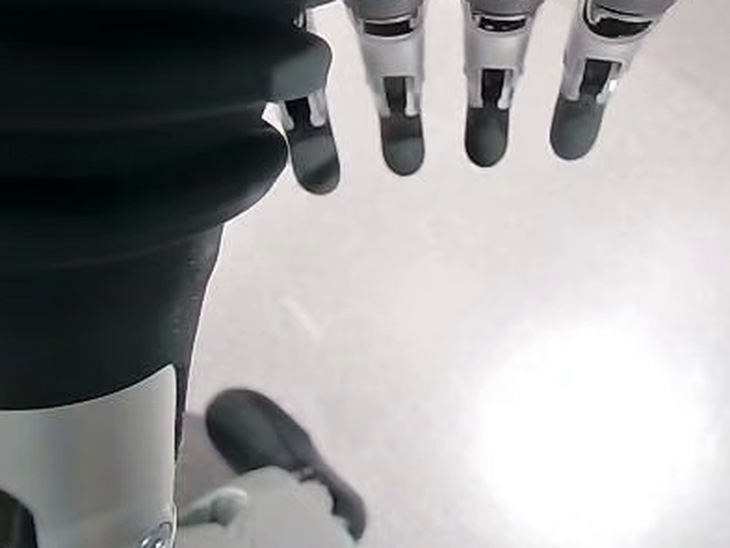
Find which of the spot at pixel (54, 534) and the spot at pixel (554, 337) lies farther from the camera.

The spot at pixel (554, 337) is the farther one.

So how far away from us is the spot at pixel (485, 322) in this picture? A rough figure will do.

Roughly 60 cm.

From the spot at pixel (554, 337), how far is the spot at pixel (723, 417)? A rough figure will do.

Roughly 20 cm in a straight line.

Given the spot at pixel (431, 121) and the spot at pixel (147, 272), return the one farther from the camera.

The spot at pixel (431, 121) is the more distant one.

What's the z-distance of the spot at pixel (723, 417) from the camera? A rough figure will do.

The spot at pixel (723, 417) sits about 57 cm away.

